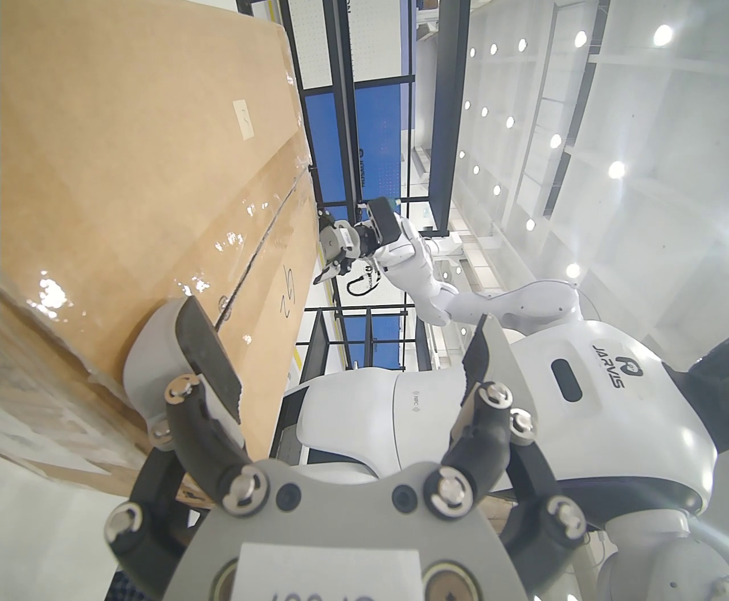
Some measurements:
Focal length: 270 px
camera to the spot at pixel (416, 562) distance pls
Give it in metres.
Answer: The depth is 0.047 m.
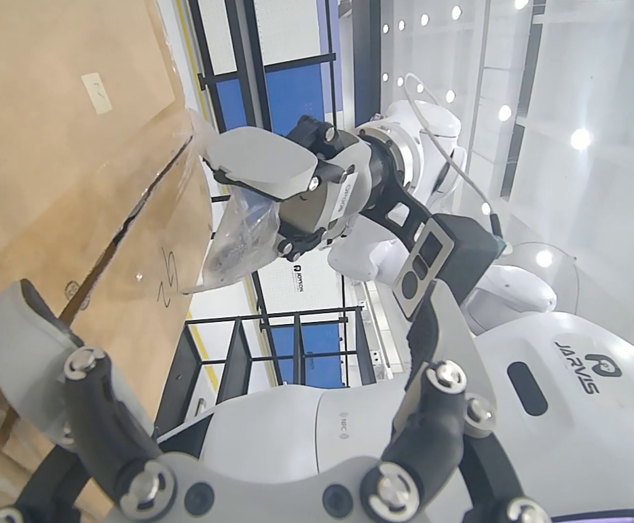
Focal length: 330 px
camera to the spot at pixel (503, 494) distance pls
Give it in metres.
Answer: The depth is 0.070 m.
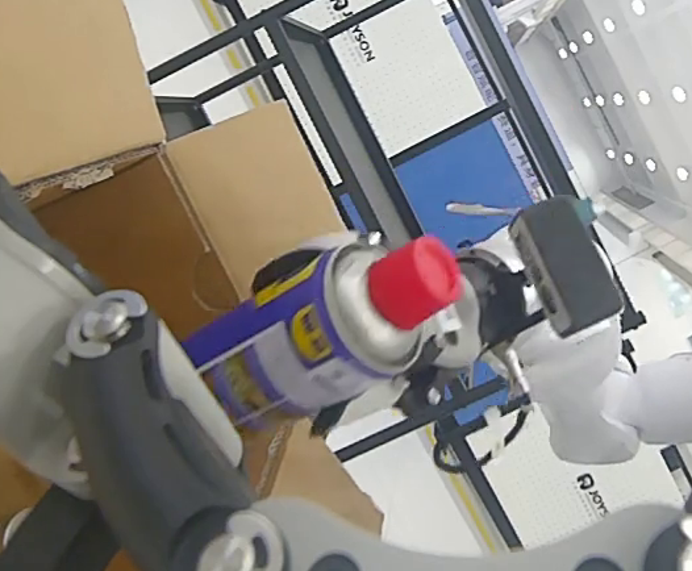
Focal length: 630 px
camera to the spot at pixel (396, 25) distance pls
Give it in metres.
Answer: The depth is 3.059 m.
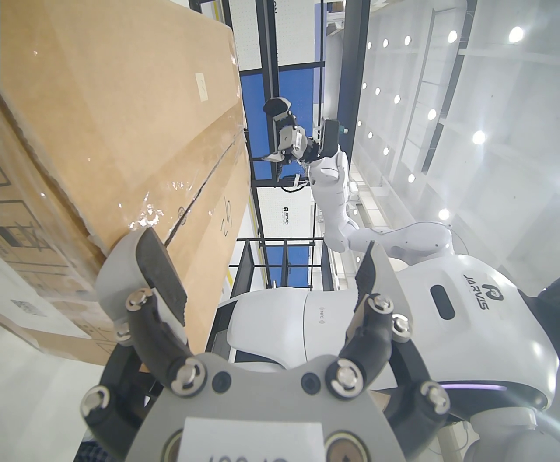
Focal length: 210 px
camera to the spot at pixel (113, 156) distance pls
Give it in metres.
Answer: The depth is 0.085 m.
